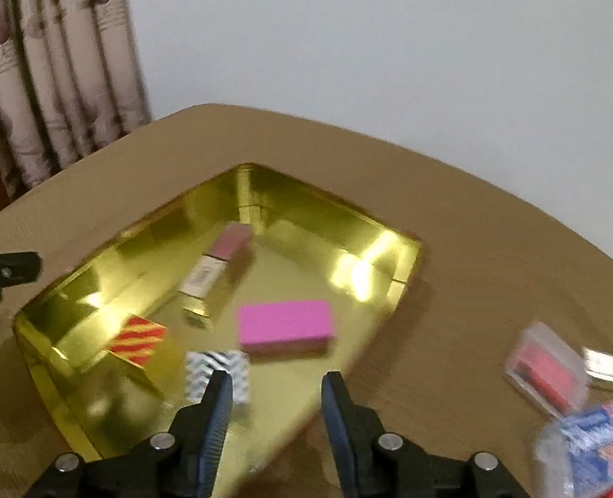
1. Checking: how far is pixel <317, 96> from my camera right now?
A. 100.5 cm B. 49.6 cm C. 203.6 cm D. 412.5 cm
B
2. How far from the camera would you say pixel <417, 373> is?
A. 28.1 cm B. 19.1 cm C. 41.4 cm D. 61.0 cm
B
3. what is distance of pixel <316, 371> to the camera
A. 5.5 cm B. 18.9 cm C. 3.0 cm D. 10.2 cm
B
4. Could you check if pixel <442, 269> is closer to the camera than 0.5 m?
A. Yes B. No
A
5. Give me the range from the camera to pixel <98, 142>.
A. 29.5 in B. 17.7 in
A
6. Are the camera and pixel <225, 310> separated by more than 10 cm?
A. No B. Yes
B
